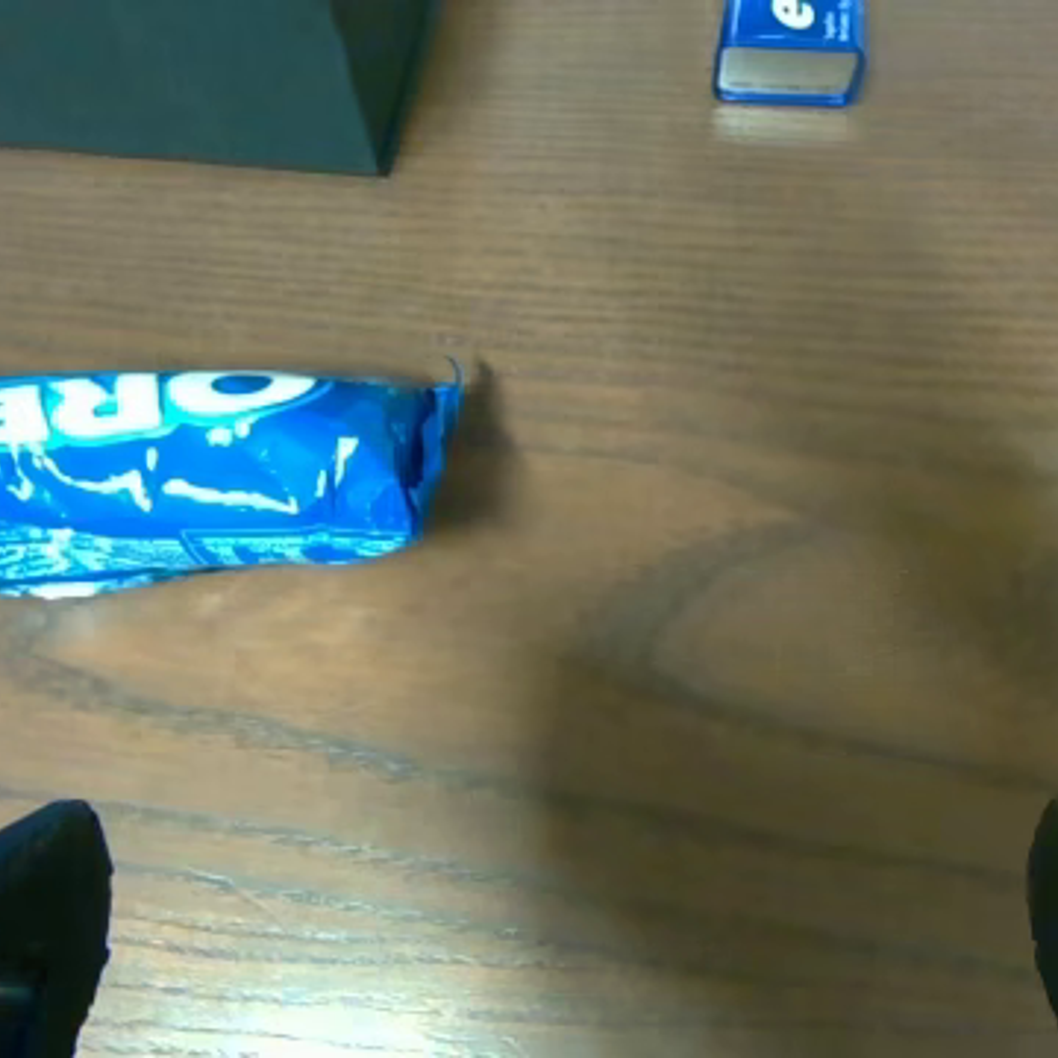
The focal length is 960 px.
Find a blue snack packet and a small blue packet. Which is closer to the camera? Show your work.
Blue snack packet: pixel (51, 486), depth: about 18.3 cm
Small blue packet: pixel (789, 60), depth: about 25.1 cm
Comparison: 18.3 < 25.1
Closer to the camera: blue snack packet
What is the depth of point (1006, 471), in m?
0.221
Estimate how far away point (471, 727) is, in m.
0.204
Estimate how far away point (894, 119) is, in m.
0.263
